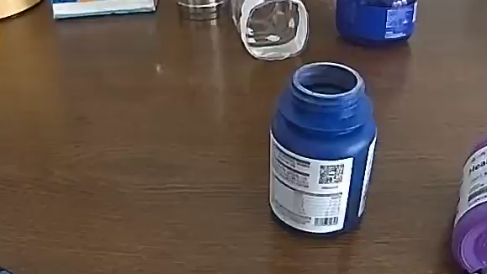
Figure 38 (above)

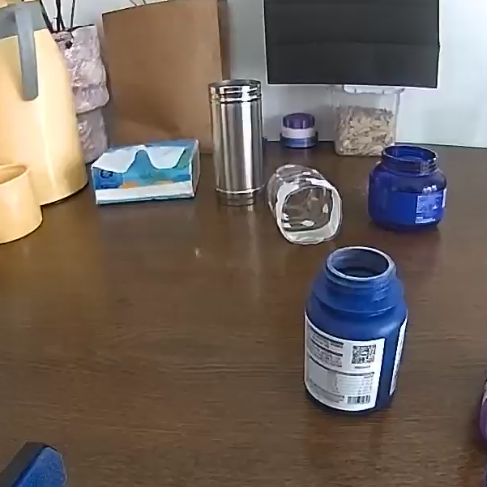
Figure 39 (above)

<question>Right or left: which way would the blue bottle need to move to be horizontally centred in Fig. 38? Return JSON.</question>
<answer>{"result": "left"}</answer>
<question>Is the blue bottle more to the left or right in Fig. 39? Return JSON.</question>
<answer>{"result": "right"}</answer>
